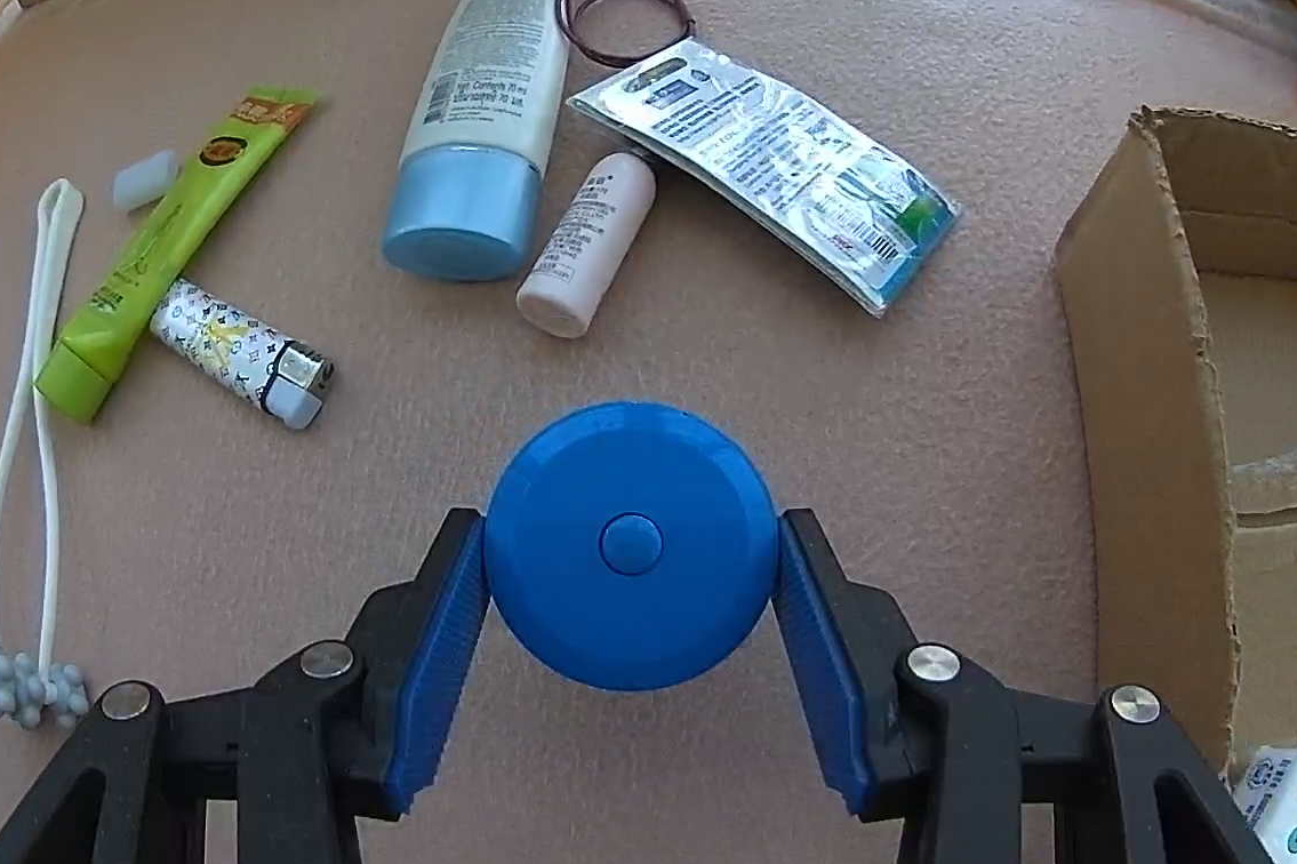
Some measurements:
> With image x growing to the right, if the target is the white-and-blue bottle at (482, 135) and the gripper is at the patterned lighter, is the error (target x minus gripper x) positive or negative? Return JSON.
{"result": "positive"}
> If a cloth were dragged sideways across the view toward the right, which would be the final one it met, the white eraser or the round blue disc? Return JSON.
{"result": "the round blue disc"}
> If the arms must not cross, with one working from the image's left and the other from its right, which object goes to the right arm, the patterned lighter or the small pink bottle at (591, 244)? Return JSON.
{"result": "the small pink bottle"}
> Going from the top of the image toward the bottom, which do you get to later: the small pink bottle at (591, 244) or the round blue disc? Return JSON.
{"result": "the round blue disc"}
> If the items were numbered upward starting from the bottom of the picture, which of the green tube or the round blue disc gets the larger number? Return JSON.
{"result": "the green tube"}
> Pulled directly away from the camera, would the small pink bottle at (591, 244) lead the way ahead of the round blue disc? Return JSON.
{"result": "yes"}
